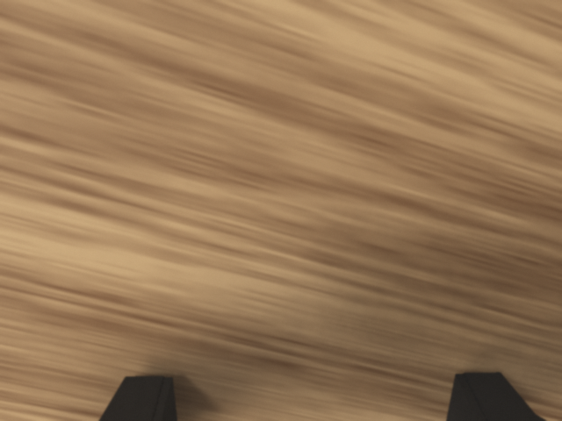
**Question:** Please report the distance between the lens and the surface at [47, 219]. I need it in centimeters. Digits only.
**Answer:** 9.5

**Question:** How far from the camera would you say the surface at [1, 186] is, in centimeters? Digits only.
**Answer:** 9.2

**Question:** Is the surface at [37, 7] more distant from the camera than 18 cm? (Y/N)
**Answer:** N

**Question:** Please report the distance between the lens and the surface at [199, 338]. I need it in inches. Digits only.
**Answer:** 4.3

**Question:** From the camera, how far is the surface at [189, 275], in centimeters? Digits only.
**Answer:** 10.2

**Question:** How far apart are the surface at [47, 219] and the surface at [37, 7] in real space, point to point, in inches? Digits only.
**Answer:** 1.5

